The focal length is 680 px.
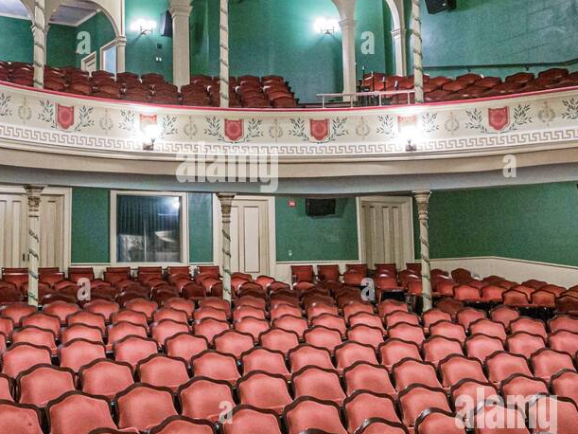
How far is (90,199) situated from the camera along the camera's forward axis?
14668 millimetres

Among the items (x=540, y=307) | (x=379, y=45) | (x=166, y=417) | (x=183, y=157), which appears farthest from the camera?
(x=379, y=45)

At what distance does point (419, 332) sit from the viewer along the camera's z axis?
8227 millimetres

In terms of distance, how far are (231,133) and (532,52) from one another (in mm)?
7641

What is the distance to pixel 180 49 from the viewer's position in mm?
12950

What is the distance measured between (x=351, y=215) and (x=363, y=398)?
12.2 metres

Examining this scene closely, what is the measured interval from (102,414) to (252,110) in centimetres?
689

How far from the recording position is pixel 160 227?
1550 centimetres

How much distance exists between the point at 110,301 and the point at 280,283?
4219 millimetres

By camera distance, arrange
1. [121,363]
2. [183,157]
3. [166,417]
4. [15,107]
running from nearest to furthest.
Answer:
1. [166,417]
2. [121,363]
3. [15,107]
4. [183,157]

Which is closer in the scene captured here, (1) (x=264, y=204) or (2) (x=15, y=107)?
(2) (x=15, y=107)

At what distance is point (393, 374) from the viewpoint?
631 cm

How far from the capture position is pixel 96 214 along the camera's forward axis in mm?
14754

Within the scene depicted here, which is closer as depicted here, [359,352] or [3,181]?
[359,352]

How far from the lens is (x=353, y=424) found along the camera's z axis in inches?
196

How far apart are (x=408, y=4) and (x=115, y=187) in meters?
9.51

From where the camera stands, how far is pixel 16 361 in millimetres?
5628

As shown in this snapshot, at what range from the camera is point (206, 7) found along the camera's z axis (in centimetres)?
1609

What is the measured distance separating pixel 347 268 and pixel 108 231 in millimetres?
5522

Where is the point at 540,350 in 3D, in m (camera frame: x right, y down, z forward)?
(2.57, 1.37, 7.31)

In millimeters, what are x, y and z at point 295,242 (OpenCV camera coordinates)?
(125, 609, 16683)

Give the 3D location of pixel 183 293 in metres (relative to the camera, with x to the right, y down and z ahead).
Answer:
(-1.79, 1.27, 11.26)

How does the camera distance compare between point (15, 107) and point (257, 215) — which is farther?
point (257, 215)
